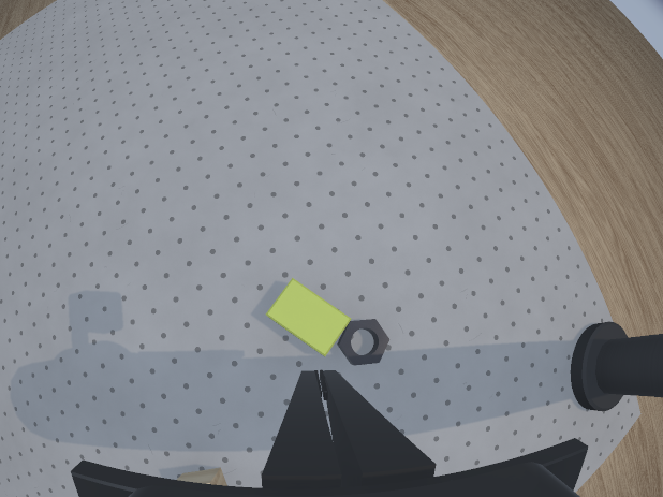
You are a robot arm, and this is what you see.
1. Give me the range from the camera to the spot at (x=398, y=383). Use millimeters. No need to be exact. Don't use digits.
Two hundred forty-one millimetres
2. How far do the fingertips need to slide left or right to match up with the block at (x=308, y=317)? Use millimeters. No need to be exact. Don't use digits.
Left: two millimetres
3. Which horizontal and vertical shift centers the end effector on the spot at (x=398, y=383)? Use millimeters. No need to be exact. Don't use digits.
Right: sixty-eight millimetres, down: forty-three millimetres
